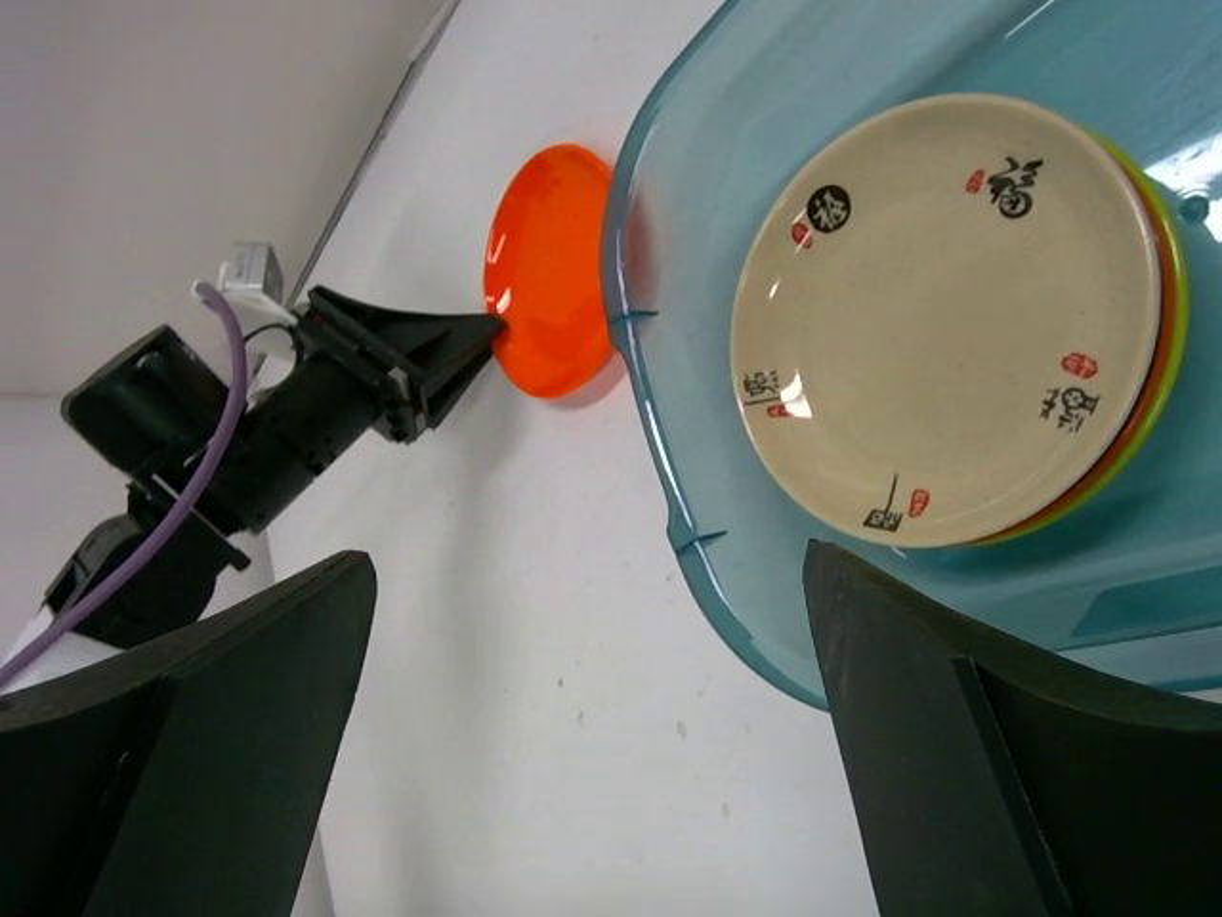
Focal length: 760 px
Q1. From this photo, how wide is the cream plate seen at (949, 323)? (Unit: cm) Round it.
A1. 15 centimetres

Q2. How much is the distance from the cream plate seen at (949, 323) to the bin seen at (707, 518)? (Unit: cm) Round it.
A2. 11 centimetres

